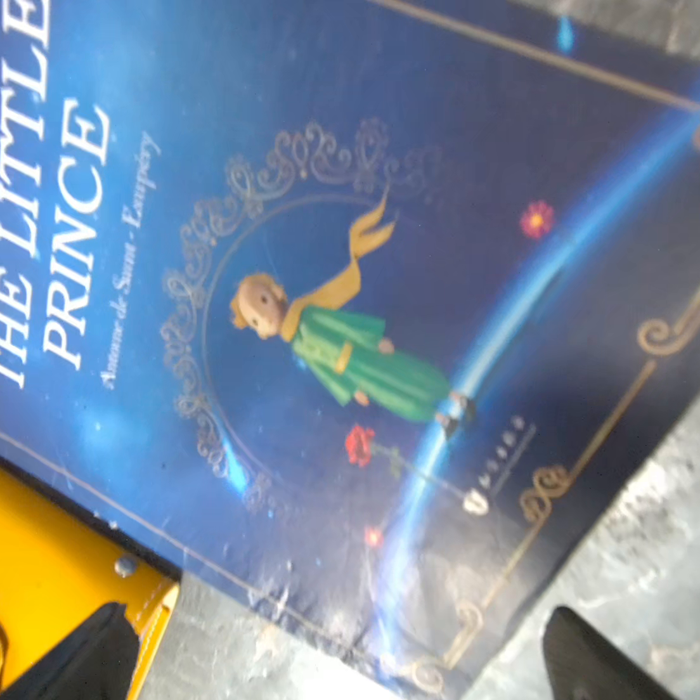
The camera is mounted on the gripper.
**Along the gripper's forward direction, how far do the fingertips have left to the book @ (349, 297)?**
Approximately 1.2 inches.

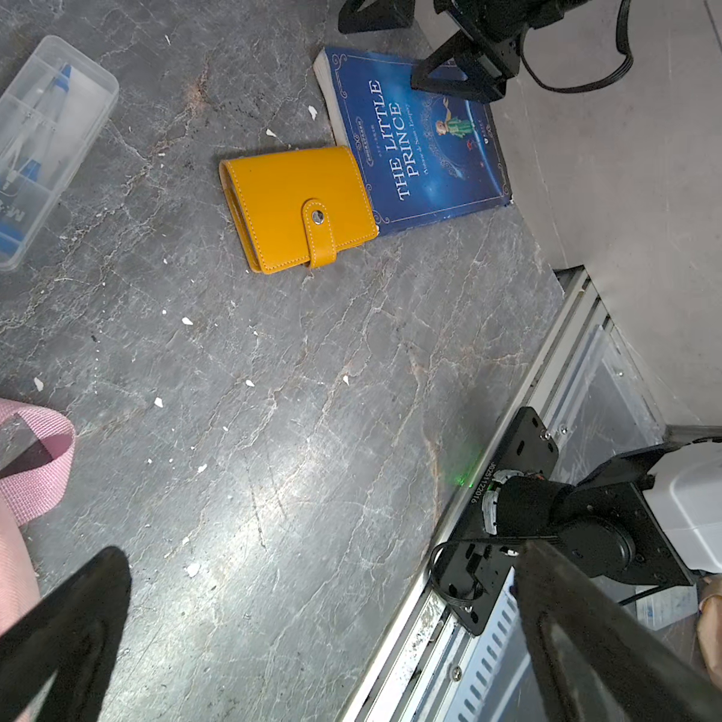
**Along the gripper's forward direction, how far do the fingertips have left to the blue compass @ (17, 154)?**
Approximately 6.7 inches.

